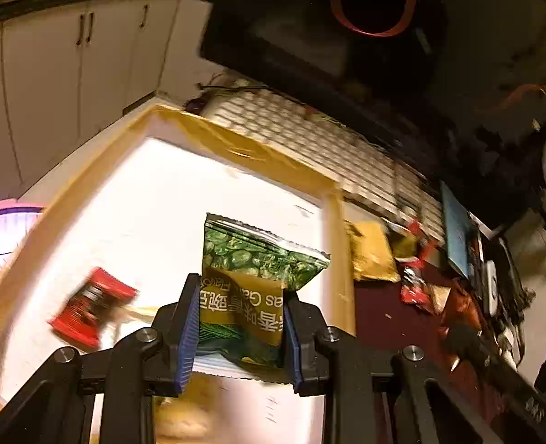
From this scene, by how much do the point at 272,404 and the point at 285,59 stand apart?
0.417 metres

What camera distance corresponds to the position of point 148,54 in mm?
1180

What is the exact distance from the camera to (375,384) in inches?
2.69

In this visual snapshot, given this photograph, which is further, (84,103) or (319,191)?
(84,103)

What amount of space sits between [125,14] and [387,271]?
1.298 m

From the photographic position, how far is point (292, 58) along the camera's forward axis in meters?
0.365

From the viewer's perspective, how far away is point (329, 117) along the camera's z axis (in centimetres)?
42.0

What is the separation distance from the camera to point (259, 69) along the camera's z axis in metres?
0.386

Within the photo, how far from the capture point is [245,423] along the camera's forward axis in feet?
0.496

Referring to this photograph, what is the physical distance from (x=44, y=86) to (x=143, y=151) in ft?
2.796

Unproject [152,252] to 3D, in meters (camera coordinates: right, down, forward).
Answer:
(-0.093, 0.025, 0.204)

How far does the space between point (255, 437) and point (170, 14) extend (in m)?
1.660

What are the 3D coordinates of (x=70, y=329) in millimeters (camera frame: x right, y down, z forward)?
(-119, 67, 128)

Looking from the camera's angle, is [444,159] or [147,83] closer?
[444,159]

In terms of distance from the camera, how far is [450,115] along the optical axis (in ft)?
1.199

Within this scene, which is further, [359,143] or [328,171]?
[359,143]

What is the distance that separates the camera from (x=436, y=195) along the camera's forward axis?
45.4 centimetres

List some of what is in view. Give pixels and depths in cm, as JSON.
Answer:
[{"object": "green pea snack packet", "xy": [254, 274], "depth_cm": 10.2}, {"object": "black monitor", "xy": [388, 23], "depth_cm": 26.2}, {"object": "red snack packet", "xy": [92, 306], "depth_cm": 14.1}, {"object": "yellow packet", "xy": [372, 251], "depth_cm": 29.2}, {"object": "white keyboard", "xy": [320, 146], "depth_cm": 37.3}, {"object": "white box", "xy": [179, 183], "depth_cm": 26.2}]
